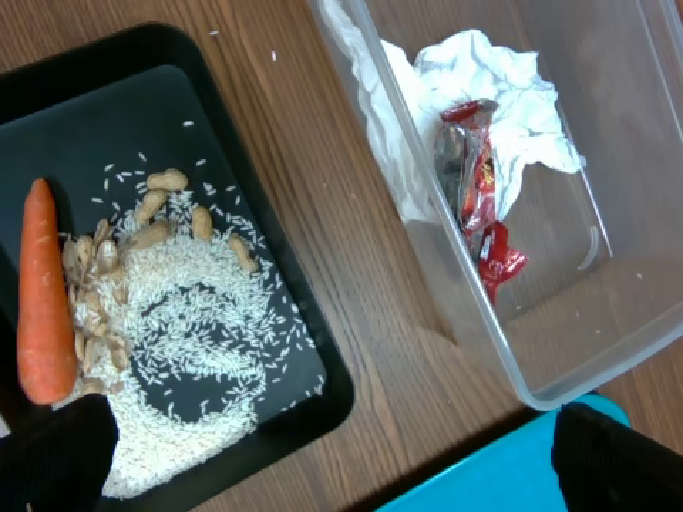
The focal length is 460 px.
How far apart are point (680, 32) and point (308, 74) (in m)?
0.24

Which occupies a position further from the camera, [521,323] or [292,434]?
[521,323]

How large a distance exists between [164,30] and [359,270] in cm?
19.8

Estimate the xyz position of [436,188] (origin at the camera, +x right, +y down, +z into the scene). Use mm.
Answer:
(51, -36, 248)

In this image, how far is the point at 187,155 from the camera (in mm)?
304

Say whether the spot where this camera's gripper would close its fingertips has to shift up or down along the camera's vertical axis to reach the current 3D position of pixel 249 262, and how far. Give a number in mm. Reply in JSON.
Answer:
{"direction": "up", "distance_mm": 30}

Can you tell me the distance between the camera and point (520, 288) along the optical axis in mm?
375

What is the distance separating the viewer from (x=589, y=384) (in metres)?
0.27

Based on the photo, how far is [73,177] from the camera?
0.29 metres

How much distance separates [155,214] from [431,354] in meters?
0.23

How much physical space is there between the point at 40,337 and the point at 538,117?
0.36 m

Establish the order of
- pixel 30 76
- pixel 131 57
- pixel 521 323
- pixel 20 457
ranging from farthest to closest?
pixel 521 323 → pixel 131 57 → pixel 30 76 → pixel 20 457

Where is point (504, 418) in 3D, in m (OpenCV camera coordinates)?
(0.133, 0.133, 0.377)

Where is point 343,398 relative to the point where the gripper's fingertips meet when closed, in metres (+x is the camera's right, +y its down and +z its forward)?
(0.003, 0.065, 0.224)

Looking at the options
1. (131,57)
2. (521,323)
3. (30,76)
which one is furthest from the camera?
(521,323)

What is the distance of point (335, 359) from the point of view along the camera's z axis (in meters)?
0.33

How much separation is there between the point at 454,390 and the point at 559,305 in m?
0.12

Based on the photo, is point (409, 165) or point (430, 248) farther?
point (430, 248)

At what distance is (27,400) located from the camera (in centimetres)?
28.1

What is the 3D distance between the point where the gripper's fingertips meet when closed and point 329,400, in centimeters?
24.2

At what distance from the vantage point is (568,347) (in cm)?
39.0

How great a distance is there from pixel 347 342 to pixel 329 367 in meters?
0.02

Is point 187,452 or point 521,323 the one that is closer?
point 187,452

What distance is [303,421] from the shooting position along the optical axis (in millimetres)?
321

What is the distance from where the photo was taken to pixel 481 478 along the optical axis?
373mm

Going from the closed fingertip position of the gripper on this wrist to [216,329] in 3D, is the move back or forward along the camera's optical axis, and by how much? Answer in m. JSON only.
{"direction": "forward", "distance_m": 0.219}

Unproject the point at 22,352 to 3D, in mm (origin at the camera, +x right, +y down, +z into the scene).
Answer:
(-186, 56, 264)
